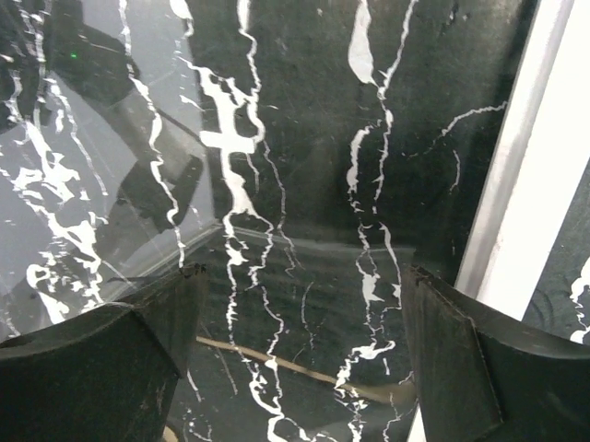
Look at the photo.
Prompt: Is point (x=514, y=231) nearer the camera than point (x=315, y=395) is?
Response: yes

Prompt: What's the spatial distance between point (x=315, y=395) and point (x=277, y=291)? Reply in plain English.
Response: Around 7.2 cm, point to point.

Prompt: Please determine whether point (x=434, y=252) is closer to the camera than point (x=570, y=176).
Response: no

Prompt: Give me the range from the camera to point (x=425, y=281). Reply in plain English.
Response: Depth: 11.9 cm.

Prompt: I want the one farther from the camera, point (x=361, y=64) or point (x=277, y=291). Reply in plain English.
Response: Point (x=277, y=291) is deeper.

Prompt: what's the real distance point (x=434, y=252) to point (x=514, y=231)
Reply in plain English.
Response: Just about 4.2 cm.

